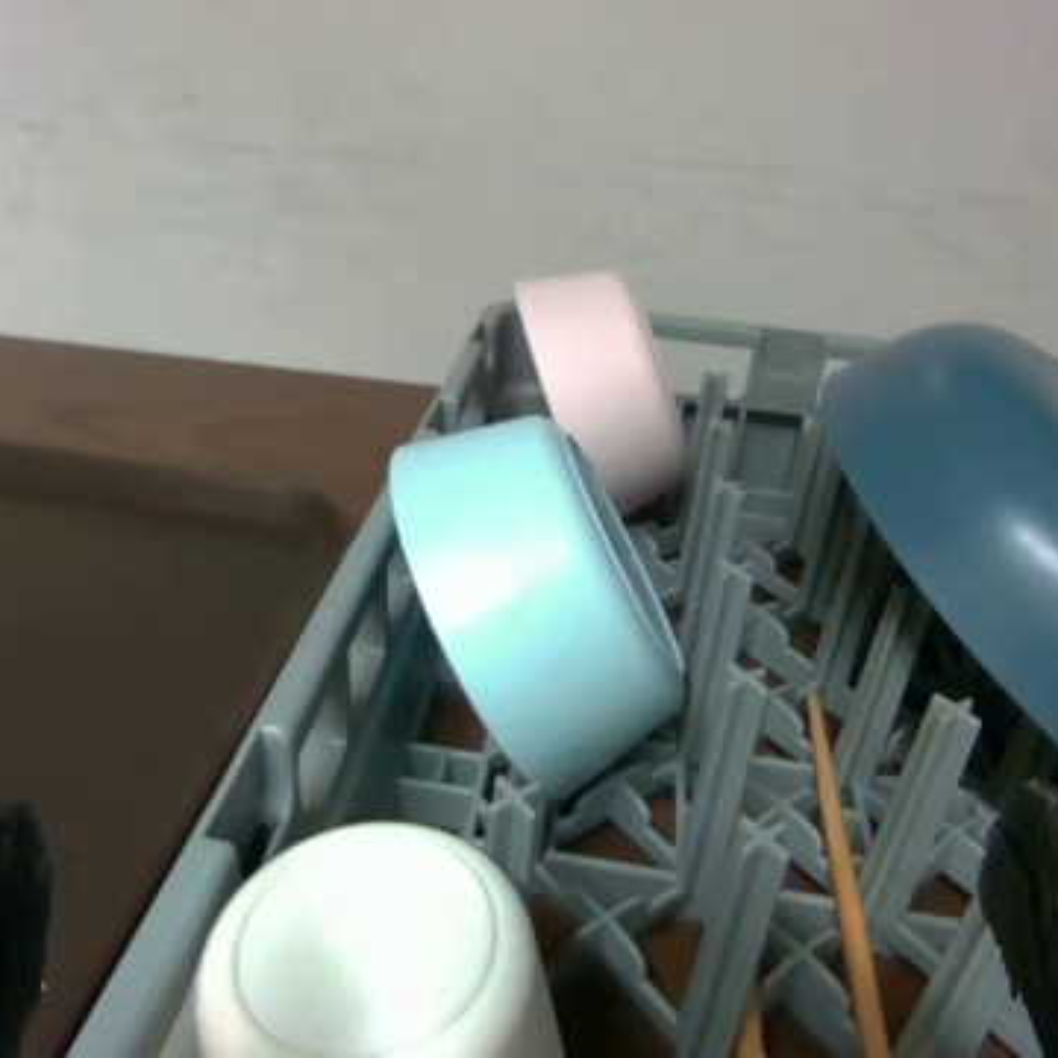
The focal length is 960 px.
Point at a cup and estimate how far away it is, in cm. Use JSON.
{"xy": [357, 947], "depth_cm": 15.8}
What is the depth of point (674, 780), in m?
0.319
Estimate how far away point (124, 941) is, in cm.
26.5
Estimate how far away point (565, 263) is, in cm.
58.2
